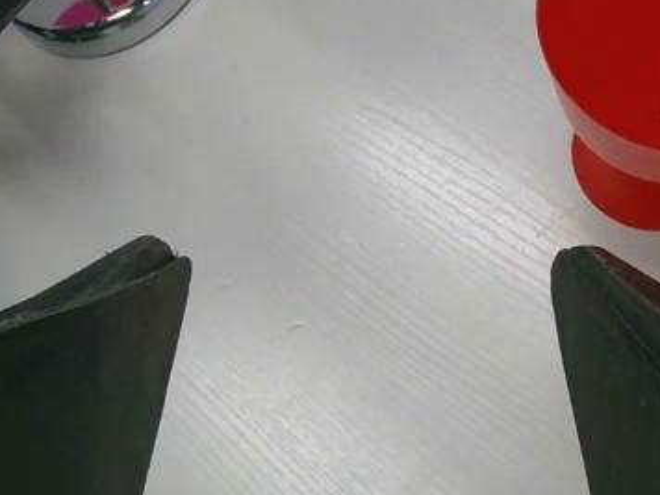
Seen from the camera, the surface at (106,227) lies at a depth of 44.4cm.
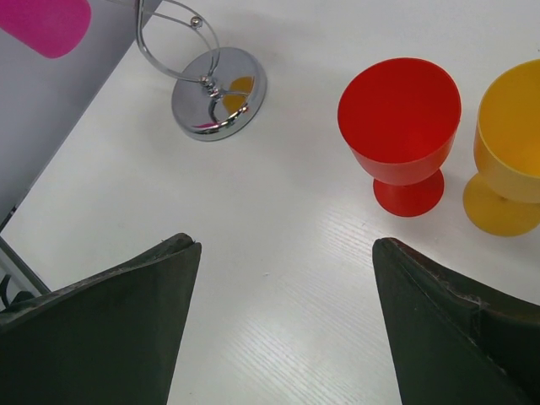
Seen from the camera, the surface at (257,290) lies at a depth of 42.4cm.
